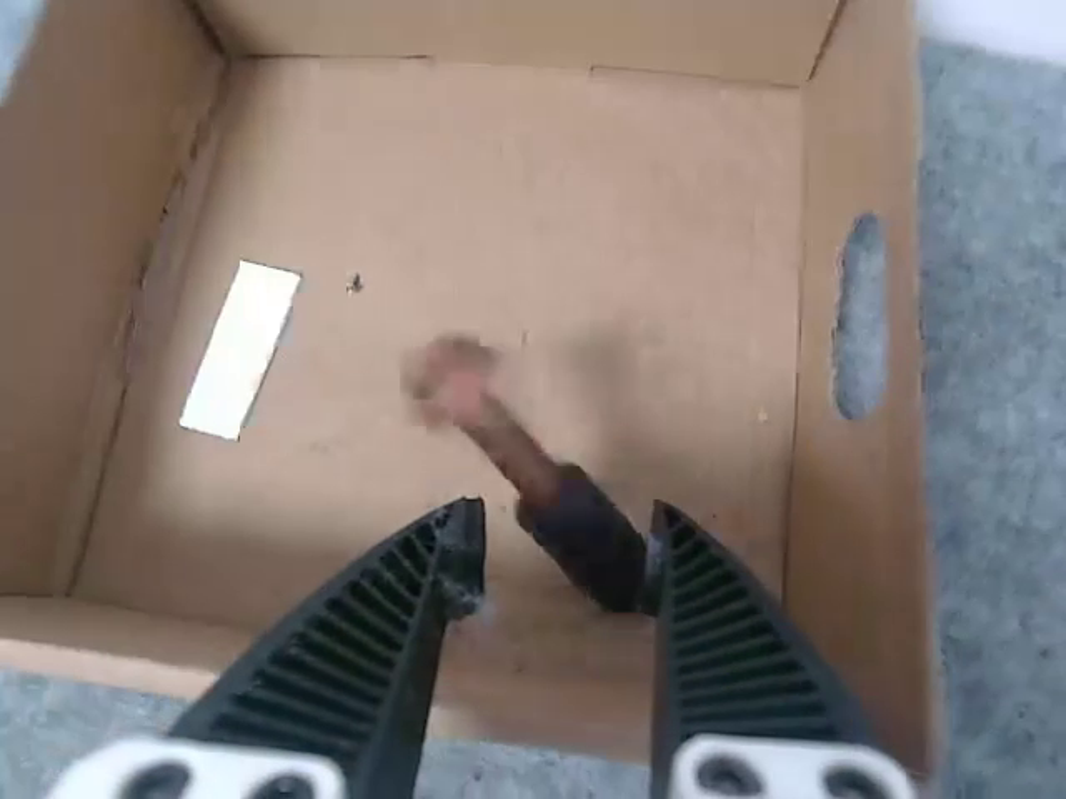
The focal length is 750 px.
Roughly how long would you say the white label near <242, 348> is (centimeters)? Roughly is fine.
Looks like 5 centimeters.

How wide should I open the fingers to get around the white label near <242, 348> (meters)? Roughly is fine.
roughly 0.02 meters

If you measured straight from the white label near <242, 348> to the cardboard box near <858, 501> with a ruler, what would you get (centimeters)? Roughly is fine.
Looks like 16 centimeters.

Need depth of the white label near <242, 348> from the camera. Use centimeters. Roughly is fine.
Close to 21 centimeters.

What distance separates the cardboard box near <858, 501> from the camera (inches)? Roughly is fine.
The camera is 6 inches from the cardboard box near <858, 501>.

